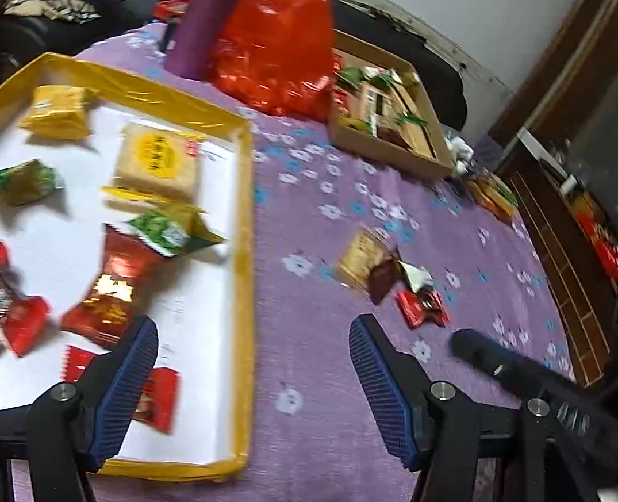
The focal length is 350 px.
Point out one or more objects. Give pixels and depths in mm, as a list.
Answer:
- gold tray (245, 218): 253 mm
- gold-rimmed white tray (245, 253): 234 mm
- purple flowered bench (317, 483): 193 mm

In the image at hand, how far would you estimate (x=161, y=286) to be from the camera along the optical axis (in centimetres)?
22.1

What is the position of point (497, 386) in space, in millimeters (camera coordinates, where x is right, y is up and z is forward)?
(221, -155, 346)

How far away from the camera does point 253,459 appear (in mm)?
185

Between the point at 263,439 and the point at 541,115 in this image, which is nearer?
the point at 263,439

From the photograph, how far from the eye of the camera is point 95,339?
0.169 meters

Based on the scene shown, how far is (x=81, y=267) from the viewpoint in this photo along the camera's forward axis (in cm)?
19.4

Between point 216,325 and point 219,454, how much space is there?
0.087m

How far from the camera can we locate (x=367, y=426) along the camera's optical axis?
0.784 ft

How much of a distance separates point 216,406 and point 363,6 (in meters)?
1.831

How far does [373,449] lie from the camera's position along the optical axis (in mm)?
228

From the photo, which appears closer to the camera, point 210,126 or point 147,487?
point 147,487

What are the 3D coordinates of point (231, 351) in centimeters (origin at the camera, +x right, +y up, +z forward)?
(-4.6, -6.2, 20.8)

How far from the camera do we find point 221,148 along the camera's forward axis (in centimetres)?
34.6

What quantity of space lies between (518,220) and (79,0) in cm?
167.8

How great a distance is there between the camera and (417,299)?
1.128ft

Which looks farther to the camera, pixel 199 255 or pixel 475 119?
pixel 475 119

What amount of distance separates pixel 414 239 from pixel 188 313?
304mm
